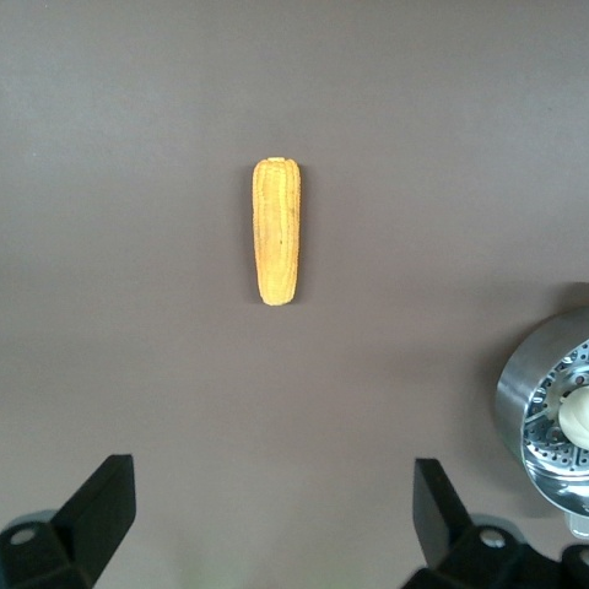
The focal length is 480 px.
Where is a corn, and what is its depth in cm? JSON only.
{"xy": [275, 177], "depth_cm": 48.0}
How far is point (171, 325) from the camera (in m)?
0.564
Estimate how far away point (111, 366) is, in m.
0.575
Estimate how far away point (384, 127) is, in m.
0.511
